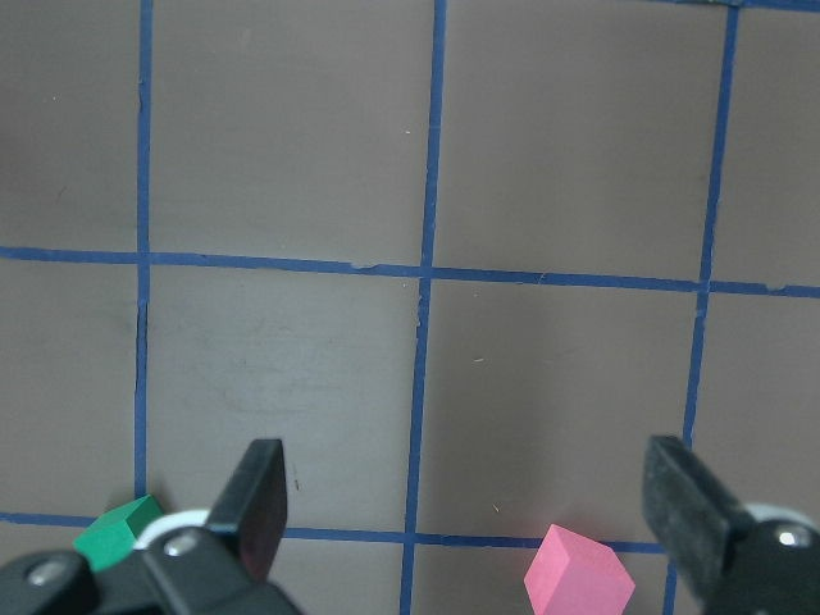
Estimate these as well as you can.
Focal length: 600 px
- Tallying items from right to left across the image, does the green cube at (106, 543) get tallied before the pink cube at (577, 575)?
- No.
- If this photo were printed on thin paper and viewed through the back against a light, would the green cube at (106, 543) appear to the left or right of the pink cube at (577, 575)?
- Right.
